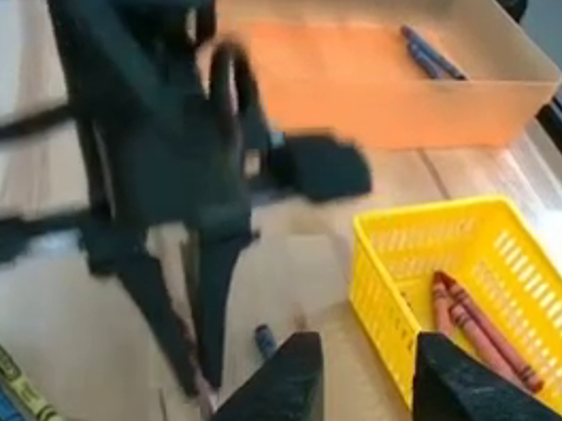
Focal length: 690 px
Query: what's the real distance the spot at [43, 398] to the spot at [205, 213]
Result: approx. 119 mm
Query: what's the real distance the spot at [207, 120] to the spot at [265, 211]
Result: approx. 185 mm
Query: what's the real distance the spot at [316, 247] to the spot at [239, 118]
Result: approx. 171 mm
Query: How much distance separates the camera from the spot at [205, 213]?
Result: approx. 279 mm
